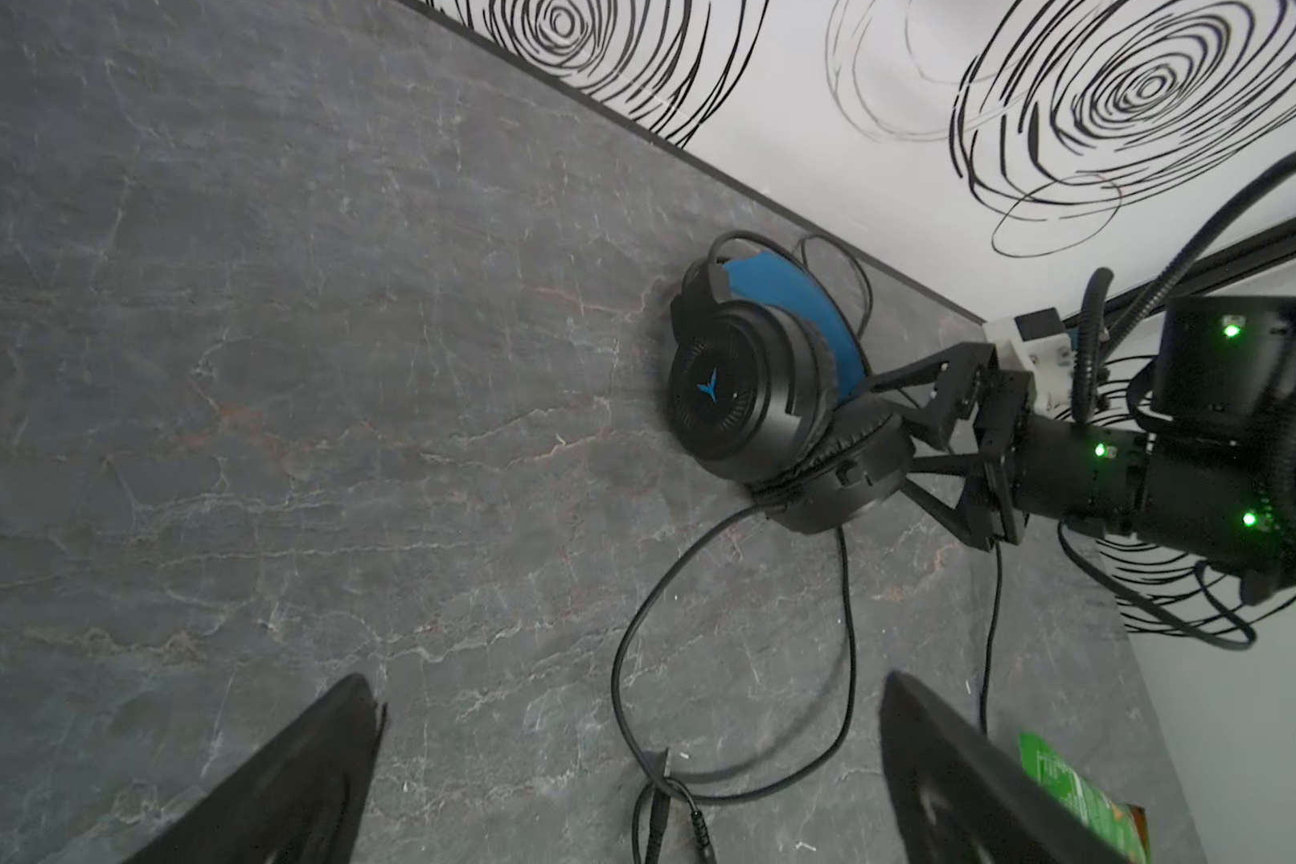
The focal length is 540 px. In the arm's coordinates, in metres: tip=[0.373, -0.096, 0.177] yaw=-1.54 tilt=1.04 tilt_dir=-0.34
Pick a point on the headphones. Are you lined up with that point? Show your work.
Headphones: at (773, 419)
Going straight down, the gripper lands at: (406, 692)
Error right in the image ≈ 0.151 m
Error up in the image ≈ 0.120 m
Image right, in the arm's axes = (cos(yaw), sin(yaw)) = (cos(-1.54), sin(-1.54)) = (0.031, -1.000)
Image up, in the arm's axes = (-sin(yaw), cos(yaw)) = (1.000, 0.031)
Move = error right × image right + error up × image up = 0.151 × (0.031, -1.000) + 0.120 × (1.000, 0.031) = (0.125, -0.147) m
New position = tip + move = (0.373, -0.096) + (0.125, -0.147) = (0.498, -0.243) m
Distance to move = √(0.125² + (-0.147)²) = 0.193 m
Lined up (within 0.02 m)? 0.193 ≥ 0.02, so no
